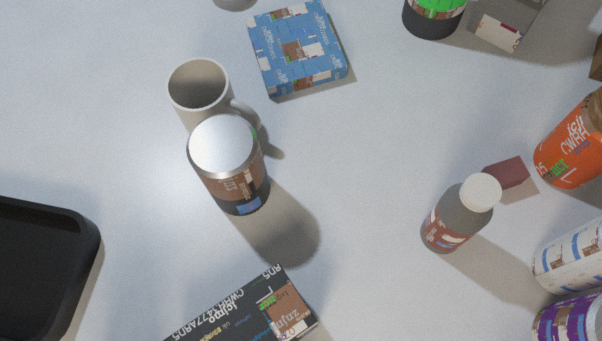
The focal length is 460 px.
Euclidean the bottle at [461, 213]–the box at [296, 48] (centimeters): 29.6
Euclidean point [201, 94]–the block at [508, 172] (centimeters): 36.4
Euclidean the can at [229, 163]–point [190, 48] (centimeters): 26.7
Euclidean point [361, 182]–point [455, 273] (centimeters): 13.9
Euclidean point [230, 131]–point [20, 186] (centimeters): 29.7
